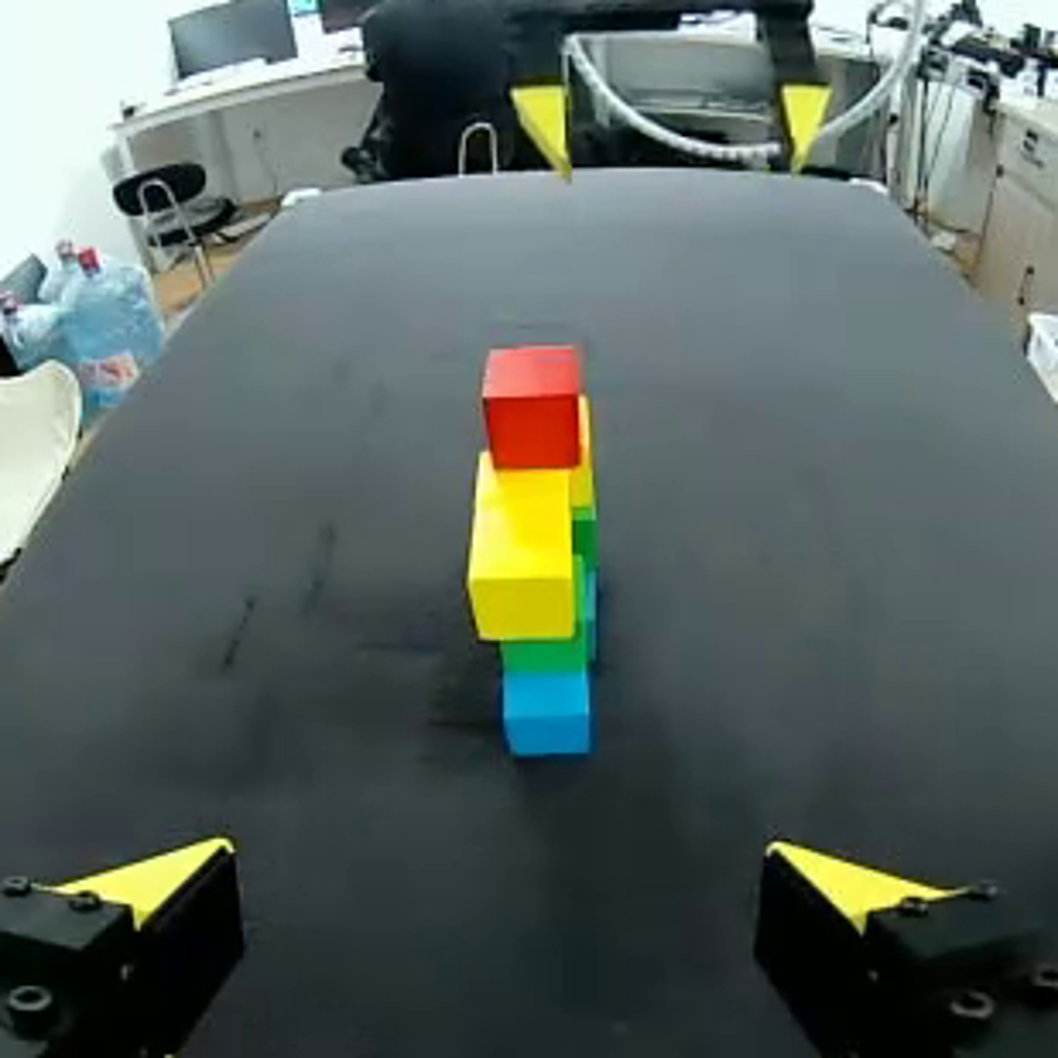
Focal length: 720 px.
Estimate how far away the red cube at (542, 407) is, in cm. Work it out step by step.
True size ≈ 2.9 cm
Opposite edges: (484, 407), (576, 407)
Size in the image = 576 − 484 = 92 px
Distance from the camera = focal length × true size ÷ size in the image = 720 × 2.9 ÷ 92 = 22.7 cm
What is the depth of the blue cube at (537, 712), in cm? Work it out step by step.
True size ≈ 3.0 cm
Opposite edges: (505, 712), (590, 712)
Size in the image = 590 − 505 = 85 px
Distance from the camera = focal length × true size ÷ size in the image = 720 × 3.0 ÷ 85 = 25.4 cm
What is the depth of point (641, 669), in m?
0.292
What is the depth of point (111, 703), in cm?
30.6
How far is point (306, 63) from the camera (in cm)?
216.3
